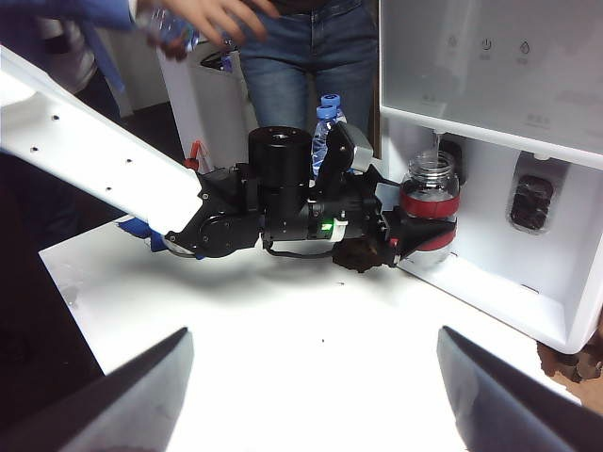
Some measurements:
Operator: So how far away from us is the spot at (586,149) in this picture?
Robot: 13.0 in
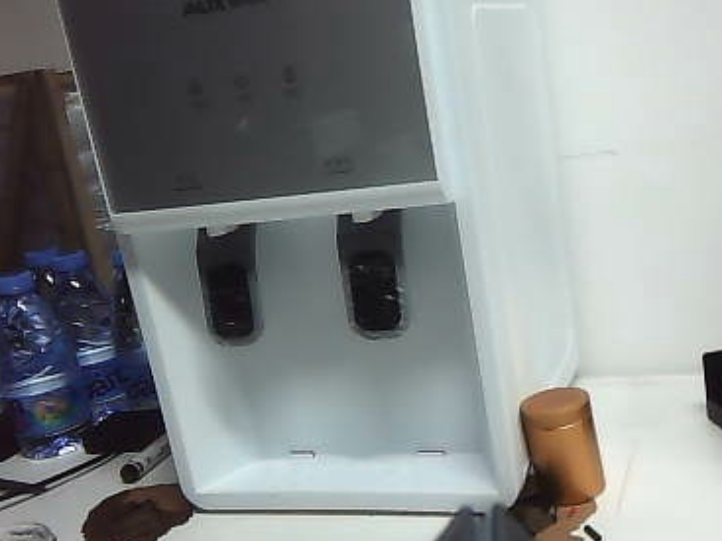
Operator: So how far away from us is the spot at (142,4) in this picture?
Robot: 21.8 in
